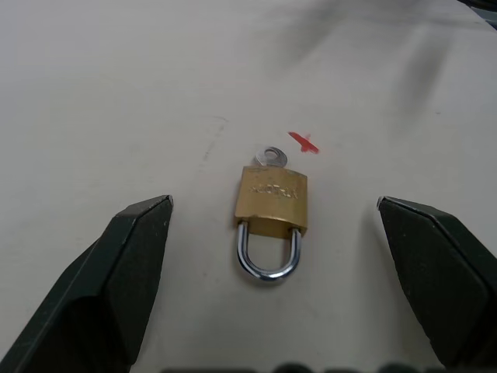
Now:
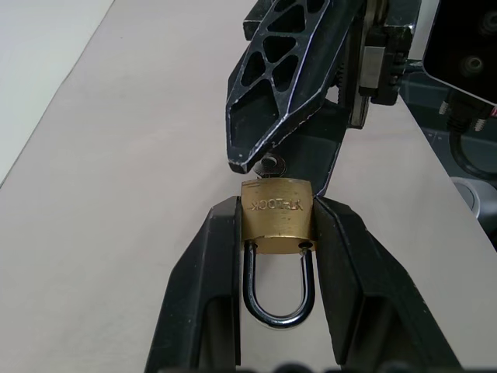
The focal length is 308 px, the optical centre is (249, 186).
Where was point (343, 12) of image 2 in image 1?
moved
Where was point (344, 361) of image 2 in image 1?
on the gripper
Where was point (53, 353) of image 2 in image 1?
out of view
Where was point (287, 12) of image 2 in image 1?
moved
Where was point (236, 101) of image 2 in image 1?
moved
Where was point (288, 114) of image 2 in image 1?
moved
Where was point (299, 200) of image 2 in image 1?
moved
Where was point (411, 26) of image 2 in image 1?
out of view
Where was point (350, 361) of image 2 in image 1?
on the gripper
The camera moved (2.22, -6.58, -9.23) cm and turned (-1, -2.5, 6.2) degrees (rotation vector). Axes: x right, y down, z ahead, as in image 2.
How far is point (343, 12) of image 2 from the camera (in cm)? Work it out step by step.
Match in image 1: it moved, so can't triangulate
Depth by eye ≈ 8.8 cm
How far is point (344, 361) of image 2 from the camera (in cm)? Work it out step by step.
Match in image 1: it moves with the camera, so can't triangulate
Depth by eye ≈ 7.0 cm
